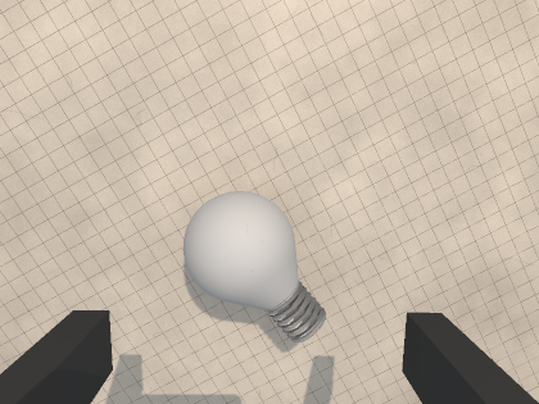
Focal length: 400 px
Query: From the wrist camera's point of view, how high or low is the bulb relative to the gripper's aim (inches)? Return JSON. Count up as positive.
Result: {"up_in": 0.5}
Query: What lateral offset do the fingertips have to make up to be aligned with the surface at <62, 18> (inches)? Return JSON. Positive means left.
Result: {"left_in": 4.2}
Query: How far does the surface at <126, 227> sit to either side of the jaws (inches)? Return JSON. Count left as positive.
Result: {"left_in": 3.1}
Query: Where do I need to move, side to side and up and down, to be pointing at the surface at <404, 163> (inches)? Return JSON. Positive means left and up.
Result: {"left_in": -3.4, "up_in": 2.2}
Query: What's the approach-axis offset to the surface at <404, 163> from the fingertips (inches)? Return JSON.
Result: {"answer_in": 4.4}
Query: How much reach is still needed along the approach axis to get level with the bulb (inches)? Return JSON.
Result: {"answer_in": 2.0}
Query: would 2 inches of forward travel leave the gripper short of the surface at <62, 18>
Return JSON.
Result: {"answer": true}
